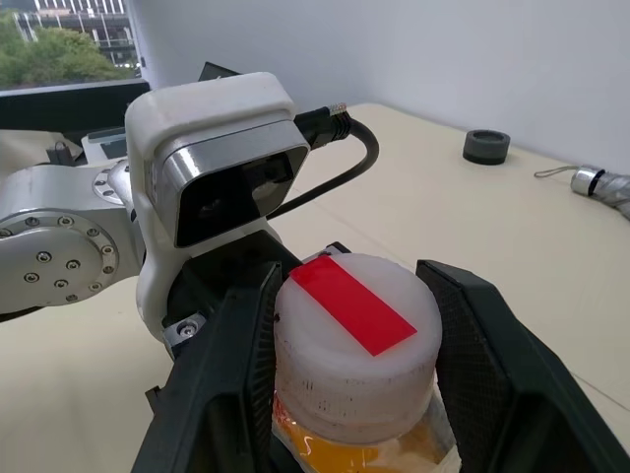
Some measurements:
Input: If you measured straight from the point at (282, 295) to the point at (57, 441) with a ruler, what would you get?
Output: 0.247 m
Input: is the point at (203, 261) further away than 0.1 m from cam
Answer yes or no.
Output: Yes
Input: What is the depth value of the point at (42, 278)?
Output: 0.167 m
Input: Farther one, the point at (282, 295) or the point at (57, 441)?
Output: The point at (57, 441)
Input: Could you estimate how far the point at (277, 307) is from the camera?
Output: 0.091 m
Input: Give the depth of the point at (33, 256) relative to the camera.
Output: 0.160 m
Input: From the camera, how far is the point at (441, 276)?
Output: 0.088 m
